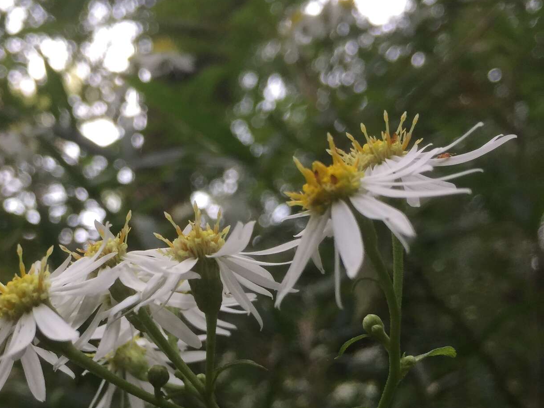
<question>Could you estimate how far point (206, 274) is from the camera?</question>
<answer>0.091 metres</answer>
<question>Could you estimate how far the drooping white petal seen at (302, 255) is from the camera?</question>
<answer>0.089 metres</answer>
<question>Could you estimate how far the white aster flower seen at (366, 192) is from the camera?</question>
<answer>0.090 metres</answer>
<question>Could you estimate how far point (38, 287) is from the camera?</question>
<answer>0.097 metres</answer>
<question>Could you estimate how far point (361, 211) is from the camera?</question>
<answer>0.088 metres</answer>
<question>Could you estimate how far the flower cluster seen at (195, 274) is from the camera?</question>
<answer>0.090 metres</answer>
